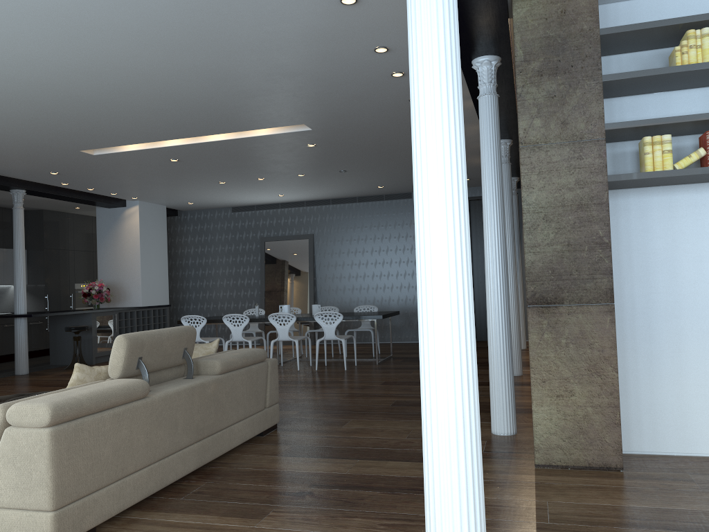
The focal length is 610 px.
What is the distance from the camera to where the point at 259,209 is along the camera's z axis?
13.2 metres

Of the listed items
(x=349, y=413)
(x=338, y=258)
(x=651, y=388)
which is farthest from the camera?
(x=338, y=258)

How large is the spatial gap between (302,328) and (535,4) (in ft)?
31.3

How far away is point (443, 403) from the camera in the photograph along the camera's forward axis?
1833mm

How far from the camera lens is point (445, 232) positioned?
1.85 m

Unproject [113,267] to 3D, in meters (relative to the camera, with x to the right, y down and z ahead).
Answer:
(-4.74, 0.03, 12.06)

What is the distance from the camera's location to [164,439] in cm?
357

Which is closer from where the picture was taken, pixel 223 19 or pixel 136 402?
pixel 136 402

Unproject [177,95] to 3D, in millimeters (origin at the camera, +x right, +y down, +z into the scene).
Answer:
(-1640, -1576, 5692)

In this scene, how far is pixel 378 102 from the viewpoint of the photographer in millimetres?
6165

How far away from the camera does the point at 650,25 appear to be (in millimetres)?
3680

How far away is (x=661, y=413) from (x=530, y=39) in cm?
254

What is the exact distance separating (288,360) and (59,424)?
7.08 metres

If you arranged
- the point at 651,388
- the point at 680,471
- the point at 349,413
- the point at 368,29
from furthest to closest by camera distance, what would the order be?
the point at 349,413, the point at 368,29, the point at 651,388, the point at 680,471

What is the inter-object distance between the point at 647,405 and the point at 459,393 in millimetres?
2753

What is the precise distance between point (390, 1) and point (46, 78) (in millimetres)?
3021

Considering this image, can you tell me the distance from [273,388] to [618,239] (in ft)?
9.45

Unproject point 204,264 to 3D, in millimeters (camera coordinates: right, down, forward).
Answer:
(-3306, -23, 13540)

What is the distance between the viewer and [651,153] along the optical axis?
3.71 m

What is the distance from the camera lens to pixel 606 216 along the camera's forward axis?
12.2 feet

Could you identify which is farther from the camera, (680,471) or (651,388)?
(651,388)

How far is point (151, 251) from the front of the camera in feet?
40.3

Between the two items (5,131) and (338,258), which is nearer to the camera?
(5,131)
